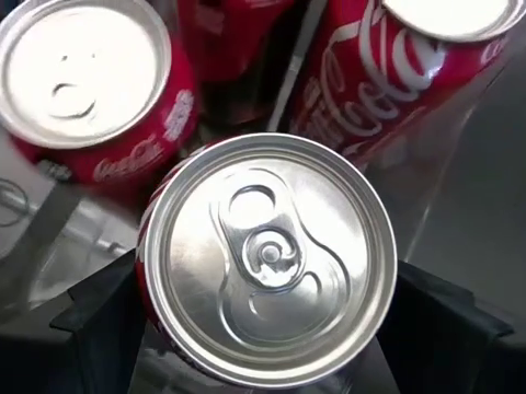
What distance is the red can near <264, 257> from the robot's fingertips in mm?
Approximately 30 millimetres.
